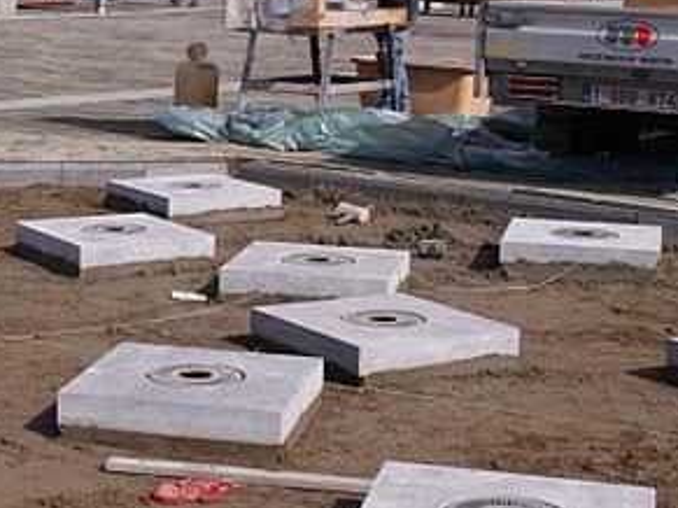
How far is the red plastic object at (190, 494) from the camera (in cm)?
559.8
